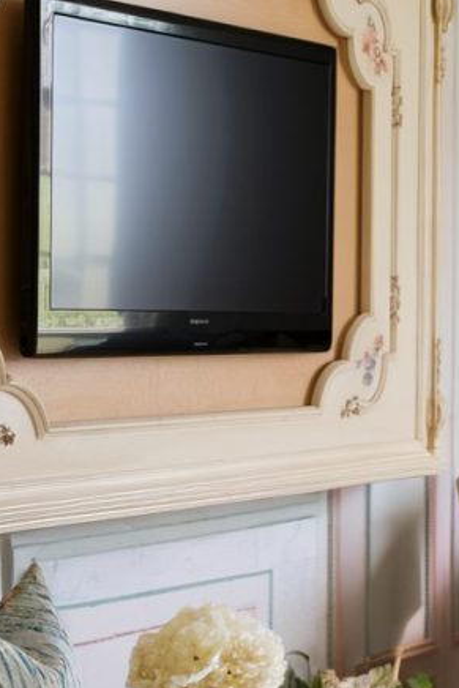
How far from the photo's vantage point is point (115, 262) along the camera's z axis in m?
3.77

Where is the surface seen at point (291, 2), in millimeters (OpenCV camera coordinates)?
(146, -810, 4353)

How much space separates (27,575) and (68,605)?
2.00 ft

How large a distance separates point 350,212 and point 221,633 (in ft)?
5.02

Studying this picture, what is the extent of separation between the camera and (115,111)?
3.76 meters

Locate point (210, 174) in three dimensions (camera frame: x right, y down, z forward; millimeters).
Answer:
(-42, -375, 4046)

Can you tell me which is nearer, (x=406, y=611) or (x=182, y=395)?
(x=182, y=395)

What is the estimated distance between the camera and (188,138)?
3.98 metres

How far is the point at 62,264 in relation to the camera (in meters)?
3.61

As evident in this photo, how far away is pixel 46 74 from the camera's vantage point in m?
3.55

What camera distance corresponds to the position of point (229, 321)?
161 inches

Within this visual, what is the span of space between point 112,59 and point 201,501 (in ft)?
3.16

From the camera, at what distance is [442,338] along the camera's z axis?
16.6 feet

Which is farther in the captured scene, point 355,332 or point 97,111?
point 355,332

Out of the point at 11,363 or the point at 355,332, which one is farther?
the point at 355,332

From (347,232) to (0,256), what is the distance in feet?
4.16

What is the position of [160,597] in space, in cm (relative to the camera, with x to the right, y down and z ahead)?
(-15, 56, 401)

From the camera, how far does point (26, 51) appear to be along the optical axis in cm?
353

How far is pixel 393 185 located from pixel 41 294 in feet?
4.69

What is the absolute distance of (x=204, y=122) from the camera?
4021mm

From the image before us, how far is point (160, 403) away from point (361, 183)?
0.98m
